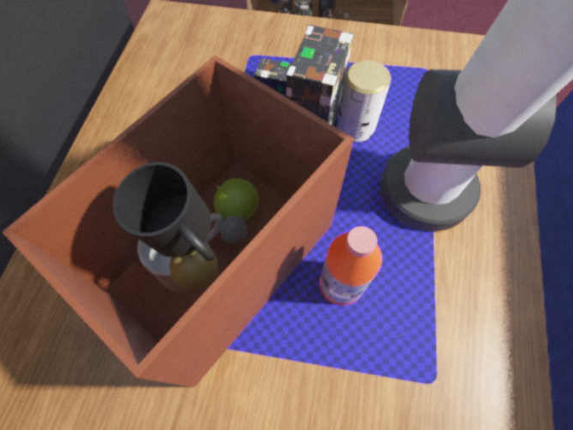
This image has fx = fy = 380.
### What's the camera's distance to the mug seen at (159, 206)? Give it in inches. Roughly is fine. Answer in JSON.
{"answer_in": 18}

### Let me check the distance from the bottle seen at (350, 265) to the can seen at (362, 99). Give it in inches. Roughly is fine. Answer in JSON.
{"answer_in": 11}

### Depth of the bottle seen at (350, 265) from the viewer? Give it in inches. Roughly is fine. Answer in JSON.
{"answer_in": 17}

### If you stretched a string from the ball seen at (193, 270) straight to the point at (477, 142), how long would it be? Give it in inches. Roughly is fine. Answer in JSON.
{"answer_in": 13}

